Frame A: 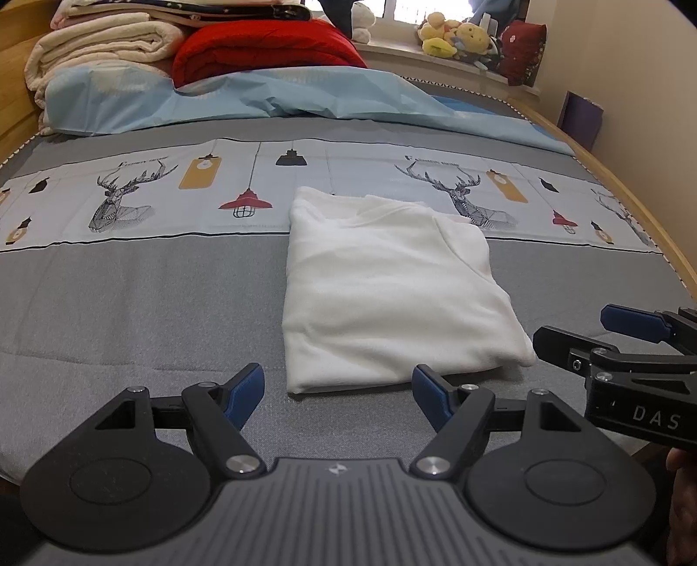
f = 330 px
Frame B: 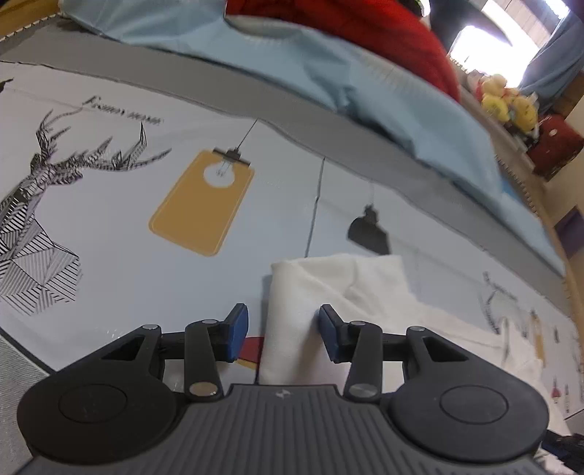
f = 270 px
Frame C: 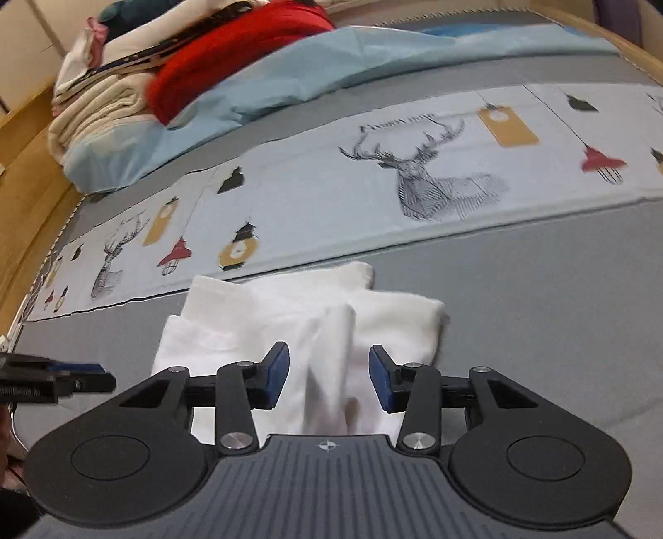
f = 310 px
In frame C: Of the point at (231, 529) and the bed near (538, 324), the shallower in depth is the point at (231, 529).
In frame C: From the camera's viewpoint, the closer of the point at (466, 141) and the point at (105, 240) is the point at (466, 141).
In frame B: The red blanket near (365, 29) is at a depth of 15.3 inches.
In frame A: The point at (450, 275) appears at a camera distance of 13.4 inches.
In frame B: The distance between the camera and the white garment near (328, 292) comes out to 7.3 inches.
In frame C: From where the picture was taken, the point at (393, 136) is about 16.6 inches away.
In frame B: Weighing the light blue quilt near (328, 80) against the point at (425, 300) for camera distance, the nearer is the point at (425, 300).
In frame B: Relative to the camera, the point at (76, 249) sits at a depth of 6.2 inches.
